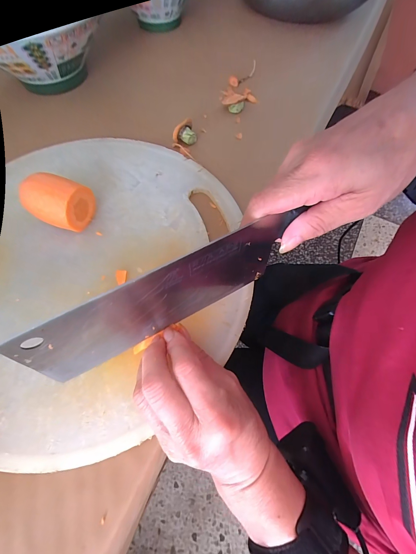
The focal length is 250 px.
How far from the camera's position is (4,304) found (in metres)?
0.23

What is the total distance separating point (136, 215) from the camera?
0.915 ft

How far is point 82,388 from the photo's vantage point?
20.6 cm

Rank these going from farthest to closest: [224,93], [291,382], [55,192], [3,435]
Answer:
[224,93] → [291,382] → [55,192] → [3,435]

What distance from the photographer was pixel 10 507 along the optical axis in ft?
0.59

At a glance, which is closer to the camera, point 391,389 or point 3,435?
point 391,389

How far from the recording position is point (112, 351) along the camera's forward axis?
180 mm

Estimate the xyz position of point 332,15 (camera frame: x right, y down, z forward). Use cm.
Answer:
(22.9, -48.1, 45.6)

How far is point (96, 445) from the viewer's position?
0.19 meters

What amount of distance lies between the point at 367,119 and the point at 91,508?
314mm

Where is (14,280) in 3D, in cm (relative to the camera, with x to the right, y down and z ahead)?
(-19.3, 0.4, 24.7)

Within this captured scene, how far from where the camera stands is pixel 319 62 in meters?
0.51

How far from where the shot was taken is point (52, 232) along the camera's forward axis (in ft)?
0.89

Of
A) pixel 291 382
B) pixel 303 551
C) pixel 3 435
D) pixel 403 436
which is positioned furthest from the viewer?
pixel 291 382

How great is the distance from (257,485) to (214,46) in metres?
0.53

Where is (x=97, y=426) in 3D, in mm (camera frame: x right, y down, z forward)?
(-87, 118, 195)

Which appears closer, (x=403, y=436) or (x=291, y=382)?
(x=403, y=436)

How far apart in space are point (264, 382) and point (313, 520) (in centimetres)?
16.9

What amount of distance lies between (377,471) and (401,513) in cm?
1.8

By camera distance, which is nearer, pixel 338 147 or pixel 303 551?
pixel 338 147

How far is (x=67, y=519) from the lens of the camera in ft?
0.58

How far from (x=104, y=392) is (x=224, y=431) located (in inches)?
4.43

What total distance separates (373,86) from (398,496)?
129.9 cm
